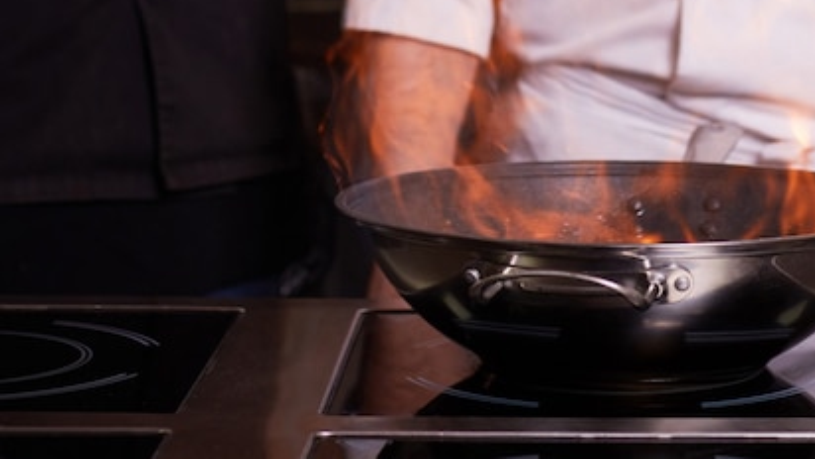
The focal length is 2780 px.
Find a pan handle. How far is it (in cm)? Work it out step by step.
Location: (582, 285)
Opposite edges: (465, 279), (691, 287)
Apparent size = √((691 - 465)² + (287 - 279)²) = 226 px
Physical size ≈ 13.1 cm
Distance from the camera = focal length · physical size / apparent size = 2780 · 13.1 / 226 = 161.1 cm
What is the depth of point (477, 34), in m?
2.286
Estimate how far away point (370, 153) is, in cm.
230.0
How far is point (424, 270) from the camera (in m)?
1.666
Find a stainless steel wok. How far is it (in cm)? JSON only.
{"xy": [626, 264], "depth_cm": 160.7}
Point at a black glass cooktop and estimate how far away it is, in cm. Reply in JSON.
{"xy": [467, 388], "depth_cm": 172.2}
